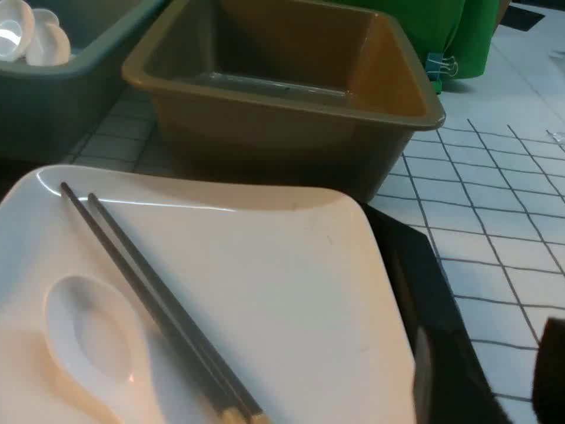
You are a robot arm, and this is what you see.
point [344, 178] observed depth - 406 mm
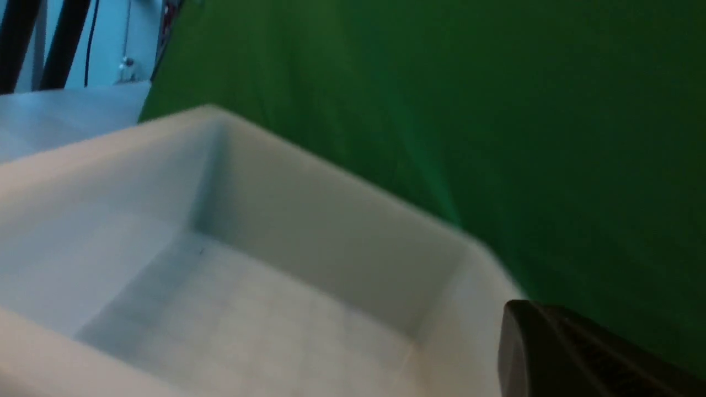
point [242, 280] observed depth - 566 mm
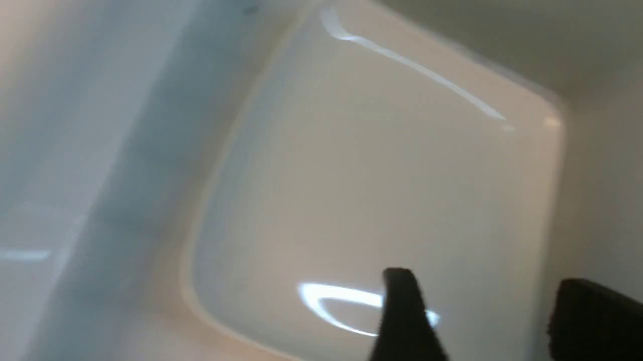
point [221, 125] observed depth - 284 mm
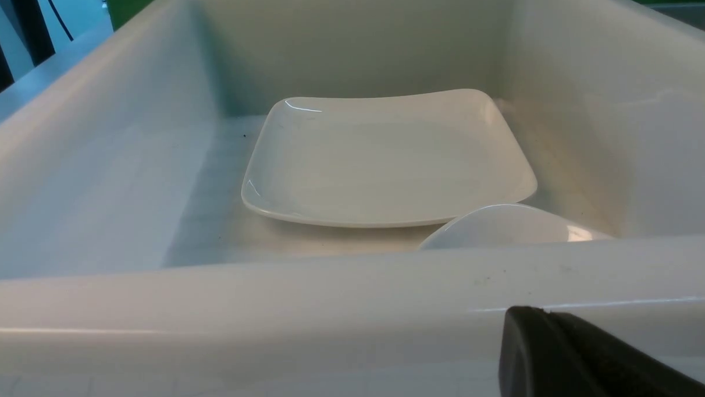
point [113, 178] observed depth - 327 mm
